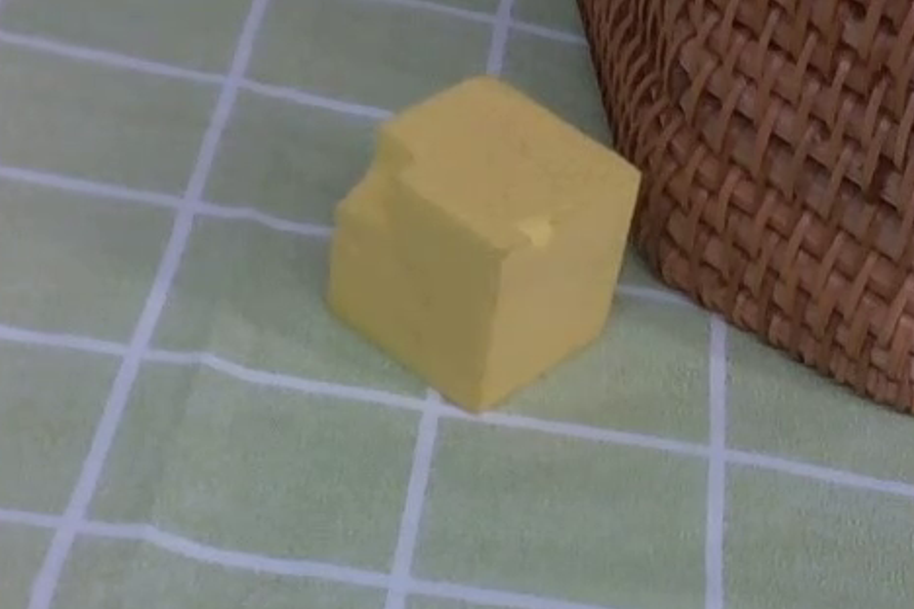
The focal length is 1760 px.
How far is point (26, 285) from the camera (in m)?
0.291
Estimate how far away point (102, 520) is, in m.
0.261
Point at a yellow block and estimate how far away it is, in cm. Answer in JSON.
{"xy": [483, 239], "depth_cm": 26.9}
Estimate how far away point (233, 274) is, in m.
0.304
